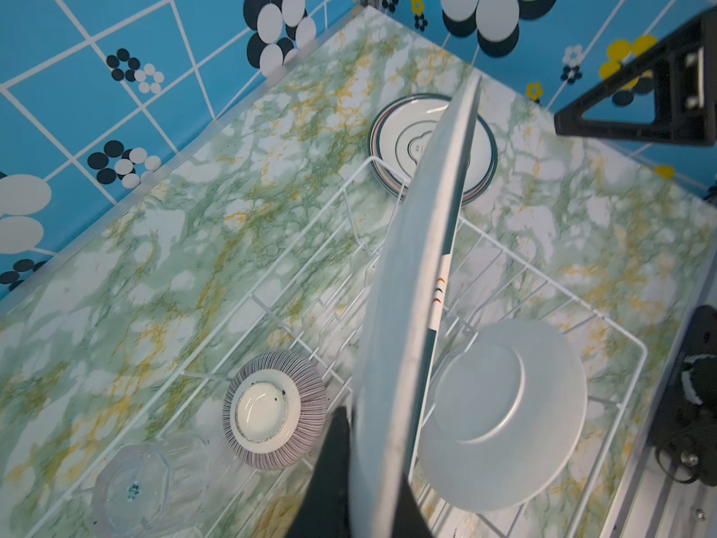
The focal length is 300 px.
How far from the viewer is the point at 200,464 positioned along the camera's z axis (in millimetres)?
288

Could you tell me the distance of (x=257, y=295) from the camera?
1.353 feet

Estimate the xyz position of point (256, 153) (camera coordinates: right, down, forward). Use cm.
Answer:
(-16.5, -17.7, 47.9)

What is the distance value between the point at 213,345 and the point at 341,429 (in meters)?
0.363

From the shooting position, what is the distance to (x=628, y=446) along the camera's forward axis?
0.370 meters

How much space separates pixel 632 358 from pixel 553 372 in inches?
9.68

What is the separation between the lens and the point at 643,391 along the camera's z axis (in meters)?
0.388

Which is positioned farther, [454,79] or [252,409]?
[454,79]

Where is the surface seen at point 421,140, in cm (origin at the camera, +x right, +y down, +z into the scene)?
(10.0, -19.3, 46.9)

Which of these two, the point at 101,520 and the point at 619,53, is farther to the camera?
the point at 619,53

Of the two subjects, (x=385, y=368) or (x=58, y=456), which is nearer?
(x=385, y=368)

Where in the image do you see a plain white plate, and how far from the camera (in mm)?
(508, 419), 249 mm

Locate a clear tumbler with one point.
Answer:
(135, 484)

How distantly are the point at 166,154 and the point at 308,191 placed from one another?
254 mm

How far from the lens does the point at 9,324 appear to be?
1.294 ft

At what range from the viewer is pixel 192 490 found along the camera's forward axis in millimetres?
276

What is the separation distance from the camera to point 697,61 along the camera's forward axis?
160mm

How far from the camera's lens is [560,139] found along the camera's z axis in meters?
0.498

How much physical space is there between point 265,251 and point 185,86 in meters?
0.275
